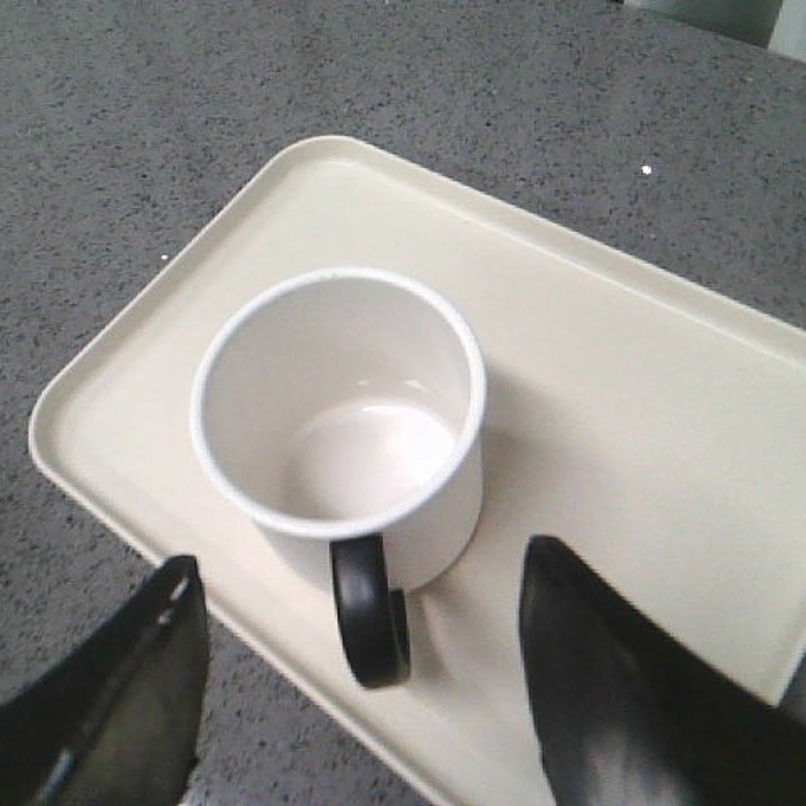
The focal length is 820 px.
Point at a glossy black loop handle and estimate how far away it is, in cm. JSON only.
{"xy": [373, 628], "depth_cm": 23.6}
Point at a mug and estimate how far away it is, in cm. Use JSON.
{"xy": [336, 410], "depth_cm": 35.2}
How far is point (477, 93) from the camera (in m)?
0.443
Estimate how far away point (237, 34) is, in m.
0.504
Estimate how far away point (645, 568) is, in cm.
29.8
